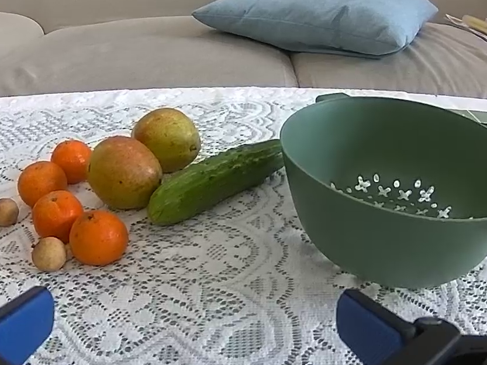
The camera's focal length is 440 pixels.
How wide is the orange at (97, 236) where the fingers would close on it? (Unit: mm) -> 44 mm
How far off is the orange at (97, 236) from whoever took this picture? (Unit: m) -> 0.313 m
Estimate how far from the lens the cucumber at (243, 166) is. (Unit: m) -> 0.387 m
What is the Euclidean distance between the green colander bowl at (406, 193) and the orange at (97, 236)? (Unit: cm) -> 27.8 cm
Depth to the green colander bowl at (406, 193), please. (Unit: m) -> 0.379 m
